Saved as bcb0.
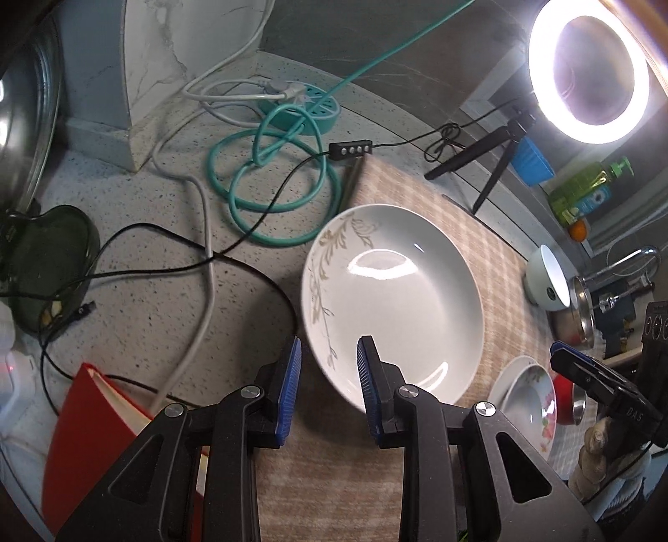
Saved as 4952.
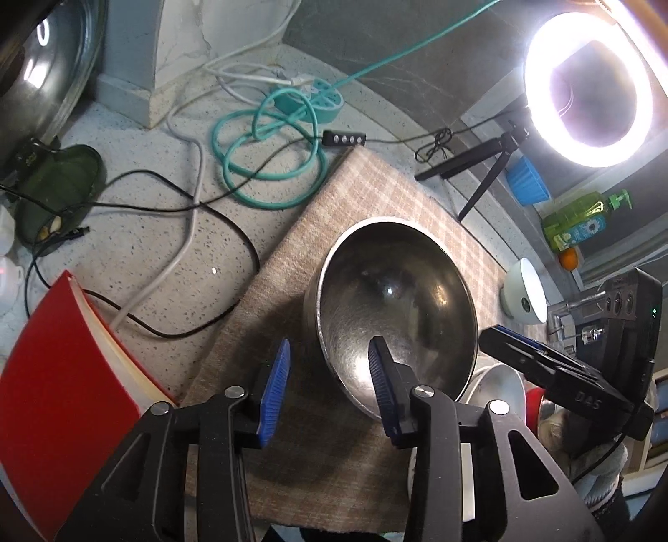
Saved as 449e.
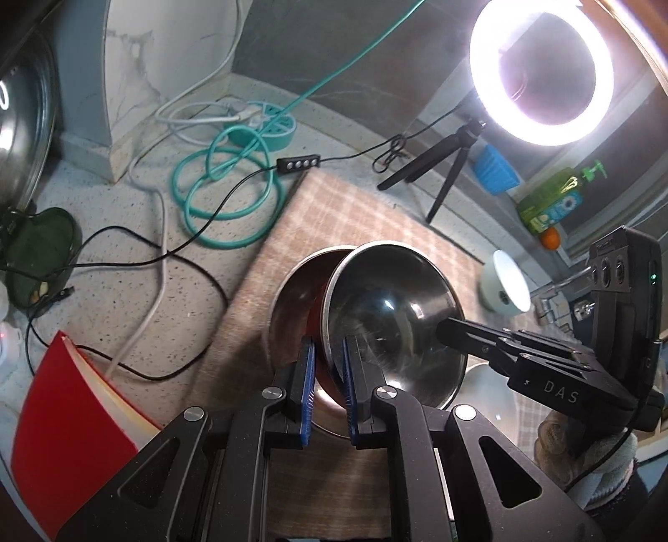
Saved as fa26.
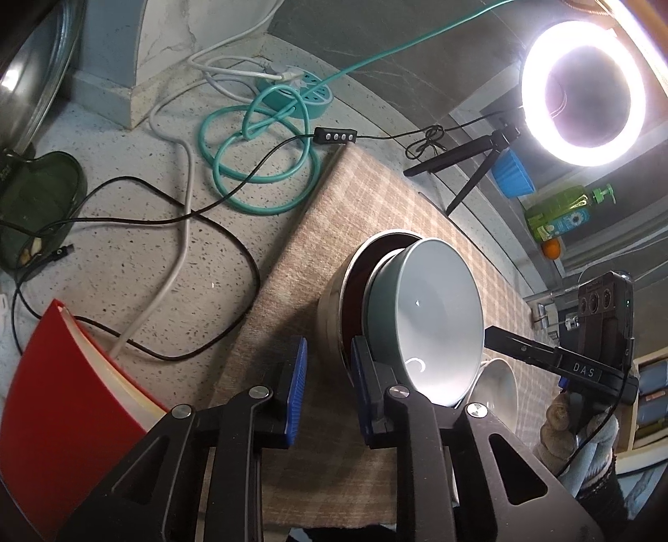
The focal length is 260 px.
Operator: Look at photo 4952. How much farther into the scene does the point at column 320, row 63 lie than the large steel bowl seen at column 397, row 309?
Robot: It's 15.0 centimeters deeper.
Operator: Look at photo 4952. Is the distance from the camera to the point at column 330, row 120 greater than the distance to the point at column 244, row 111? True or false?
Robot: True
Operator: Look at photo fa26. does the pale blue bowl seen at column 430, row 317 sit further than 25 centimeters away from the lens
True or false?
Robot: False
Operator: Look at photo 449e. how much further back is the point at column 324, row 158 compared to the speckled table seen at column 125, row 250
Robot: 18.8 centimeters, approximately.
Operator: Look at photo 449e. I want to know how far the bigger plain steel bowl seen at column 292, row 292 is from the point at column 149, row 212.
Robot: approx 21.1 centimeters
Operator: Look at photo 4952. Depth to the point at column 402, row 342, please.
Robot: Its depth is about 19.3 centimeters.
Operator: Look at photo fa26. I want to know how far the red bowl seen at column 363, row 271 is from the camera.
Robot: The red bowl seen at column 363, row 271 sits about 15.2 centimeters away.
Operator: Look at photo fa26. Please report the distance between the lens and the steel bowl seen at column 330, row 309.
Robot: 14.2 centimeters.
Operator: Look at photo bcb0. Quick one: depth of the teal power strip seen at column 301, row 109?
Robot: The depth is 22.4 centimeters.
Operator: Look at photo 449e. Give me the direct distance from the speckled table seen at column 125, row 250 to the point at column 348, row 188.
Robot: I get 29.1 centimeters.
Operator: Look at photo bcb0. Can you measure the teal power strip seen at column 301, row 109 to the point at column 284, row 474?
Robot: It's about 32.3 centimeters.
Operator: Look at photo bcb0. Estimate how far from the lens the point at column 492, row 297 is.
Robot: The point at column 492, row 297 sits about 28.0 centimeters away.
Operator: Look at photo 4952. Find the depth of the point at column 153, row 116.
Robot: 20.6 centimeters, roughly.
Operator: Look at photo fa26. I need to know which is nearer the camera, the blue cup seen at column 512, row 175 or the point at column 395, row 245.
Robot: Pretty sure it's the point at column 395, row 245.
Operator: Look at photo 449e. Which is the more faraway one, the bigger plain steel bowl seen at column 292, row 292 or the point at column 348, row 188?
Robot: The point at column 348, row 188, I'd say.
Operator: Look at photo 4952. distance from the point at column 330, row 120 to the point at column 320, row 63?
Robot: Roughly 14.5 centimeters.
